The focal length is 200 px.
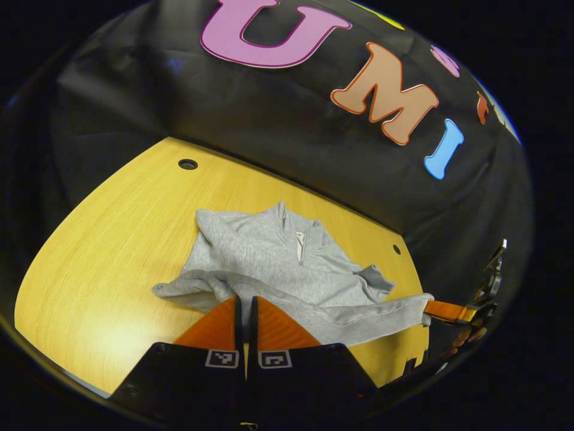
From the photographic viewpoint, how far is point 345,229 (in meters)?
0.58

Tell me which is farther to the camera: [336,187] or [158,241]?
[336,187]

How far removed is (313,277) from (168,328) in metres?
0.23

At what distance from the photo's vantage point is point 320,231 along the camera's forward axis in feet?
1.53

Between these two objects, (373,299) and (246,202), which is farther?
(246,202)

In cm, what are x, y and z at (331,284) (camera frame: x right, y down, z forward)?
(8.3, 13.4, 31.3)

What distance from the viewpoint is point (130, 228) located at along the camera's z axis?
24.1cm

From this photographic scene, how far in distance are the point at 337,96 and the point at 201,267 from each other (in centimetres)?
47.3

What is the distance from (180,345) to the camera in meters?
0.06

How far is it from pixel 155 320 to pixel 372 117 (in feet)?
2.03

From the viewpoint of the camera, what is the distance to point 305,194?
1.958ft

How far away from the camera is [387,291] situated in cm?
36.5

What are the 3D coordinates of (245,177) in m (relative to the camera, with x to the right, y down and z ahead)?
(-0.112, -0.120, 0.508)

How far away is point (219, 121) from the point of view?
1.272ft

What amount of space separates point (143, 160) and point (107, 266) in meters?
0.33

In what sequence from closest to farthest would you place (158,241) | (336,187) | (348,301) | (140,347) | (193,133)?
(140,347) → (158,241) → (348,301) → (193,133) → (336,187)

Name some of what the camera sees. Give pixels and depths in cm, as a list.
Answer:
- yellow table [106, 251]: 19.0 cm
- grey garment [285, 263]: 28.0 cm

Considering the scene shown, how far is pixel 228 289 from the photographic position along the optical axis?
5.77 inches
